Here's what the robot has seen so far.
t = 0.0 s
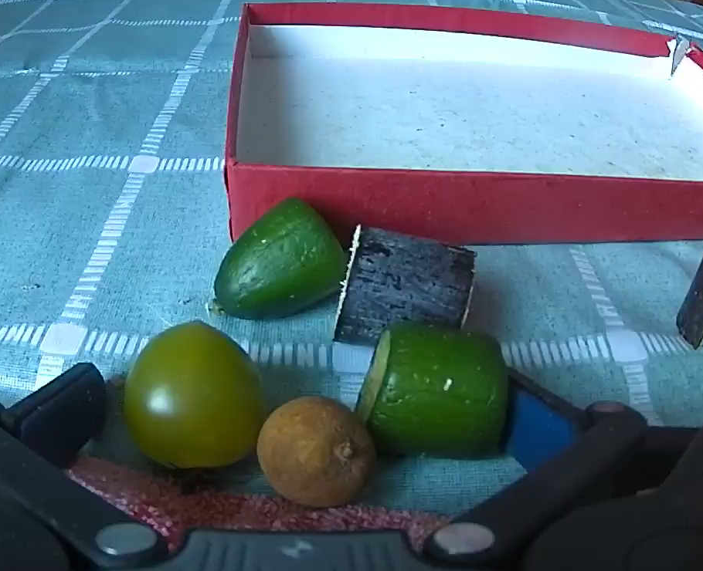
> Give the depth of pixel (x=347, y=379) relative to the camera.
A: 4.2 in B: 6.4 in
B
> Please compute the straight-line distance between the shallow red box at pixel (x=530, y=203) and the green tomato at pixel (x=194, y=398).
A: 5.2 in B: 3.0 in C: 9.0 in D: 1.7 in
A
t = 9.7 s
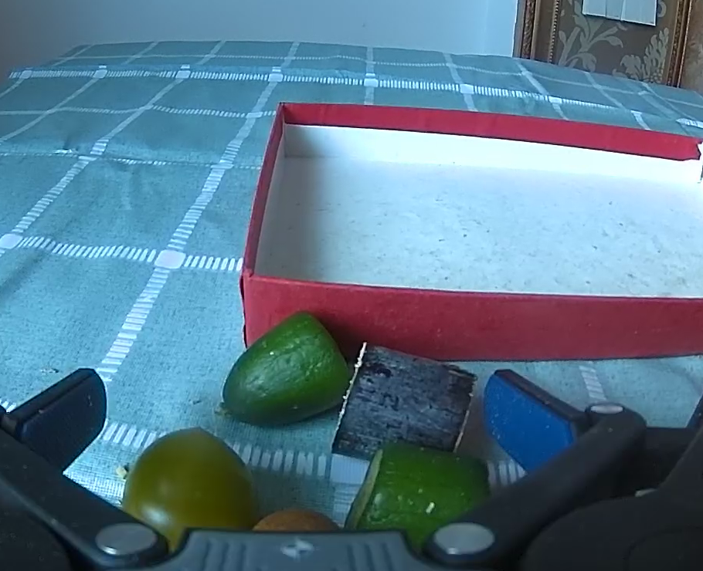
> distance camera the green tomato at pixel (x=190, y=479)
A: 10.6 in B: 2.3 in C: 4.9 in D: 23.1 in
C
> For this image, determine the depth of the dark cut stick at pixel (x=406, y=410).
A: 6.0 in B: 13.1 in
A
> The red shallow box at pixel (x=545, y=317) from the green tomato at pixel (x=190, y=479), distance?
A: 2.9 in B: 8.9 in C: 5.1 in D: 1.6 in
C
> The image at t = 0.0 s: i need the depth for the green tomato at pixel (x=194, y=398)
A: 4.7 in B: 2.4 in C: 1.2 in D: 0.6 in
A
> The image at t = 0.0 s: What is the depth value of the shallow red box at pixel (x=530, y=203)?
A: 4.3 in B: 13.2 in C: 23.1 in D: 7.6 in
D
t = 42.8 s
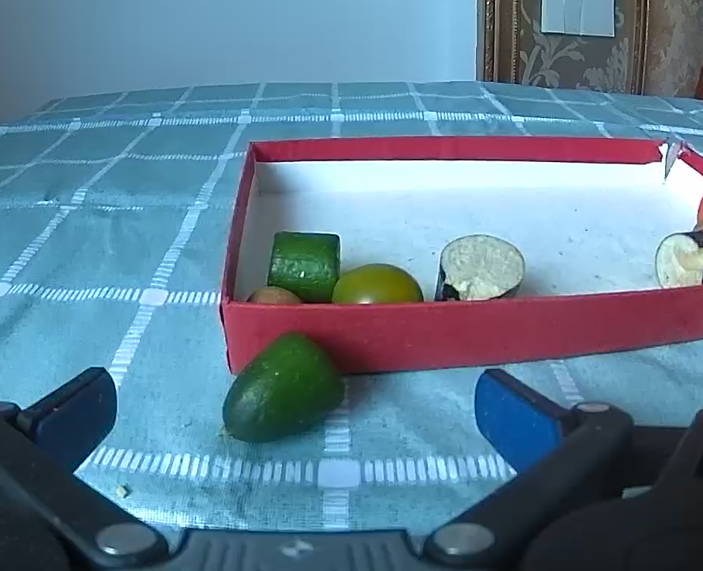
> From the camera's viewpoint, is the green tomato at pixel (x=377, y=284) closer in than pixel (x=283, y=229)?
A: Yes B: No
A
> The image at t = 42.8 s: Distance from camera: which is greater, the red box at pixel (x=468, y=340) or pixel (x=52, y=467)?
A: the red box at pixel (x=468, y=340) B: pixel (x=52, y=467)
A
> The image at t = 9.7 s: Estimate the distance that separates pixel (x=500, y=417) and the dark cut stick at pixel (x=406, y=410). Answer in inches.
1.1 in
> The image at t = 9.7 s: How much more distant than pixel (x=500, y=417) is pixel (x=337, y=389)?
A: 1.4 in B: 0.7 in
A
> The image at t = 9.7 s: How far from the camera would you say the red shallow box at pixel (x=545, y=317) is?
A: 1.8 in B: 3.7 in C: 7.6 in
C
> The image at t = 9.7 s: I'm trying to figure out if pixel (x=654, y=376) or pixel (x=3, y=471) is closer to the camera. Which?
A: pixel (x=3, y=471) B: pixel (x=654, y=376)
A
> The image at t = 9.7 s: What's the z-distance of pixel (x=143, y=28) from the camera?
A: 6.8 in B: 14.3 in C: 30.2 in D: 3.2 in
C
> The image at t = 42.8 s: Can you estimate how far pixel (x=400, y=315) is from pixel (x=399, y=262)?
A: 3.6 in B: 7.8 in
A
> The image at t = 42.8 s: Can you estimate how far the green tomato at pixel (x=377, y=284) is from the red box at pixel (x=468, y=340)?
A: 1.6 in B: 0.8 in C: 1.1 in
A
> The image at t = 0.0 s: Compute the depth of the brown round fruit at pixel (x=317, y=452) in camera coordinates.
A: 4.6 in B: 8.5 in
A
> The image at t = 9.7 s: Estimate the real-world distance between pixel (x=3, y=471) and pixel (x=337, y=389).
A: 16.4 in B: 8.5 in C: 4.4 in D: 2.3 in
C
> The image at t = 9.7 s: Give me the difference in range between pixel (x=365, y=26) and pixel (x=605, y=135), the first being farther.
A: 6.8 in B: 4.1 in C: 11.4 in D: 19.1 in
D
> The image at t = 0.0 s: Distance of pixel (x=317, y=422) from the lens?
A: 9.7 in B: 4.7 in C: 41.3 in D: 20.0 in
B
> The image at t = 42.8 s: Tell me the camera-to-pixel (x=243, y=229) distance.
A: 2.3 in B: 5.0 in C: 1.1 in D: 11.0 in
D
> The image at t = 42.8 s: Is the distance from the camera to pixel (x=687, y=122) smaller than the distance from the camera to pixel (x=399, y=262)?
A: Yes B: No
B
